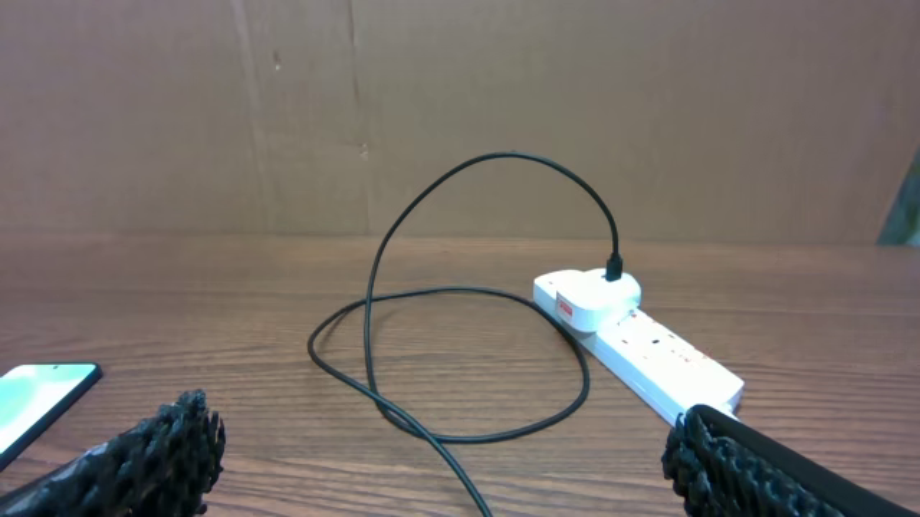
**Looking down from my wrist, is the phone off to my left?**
yes

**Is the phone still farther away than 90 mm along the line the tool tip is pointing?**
yes

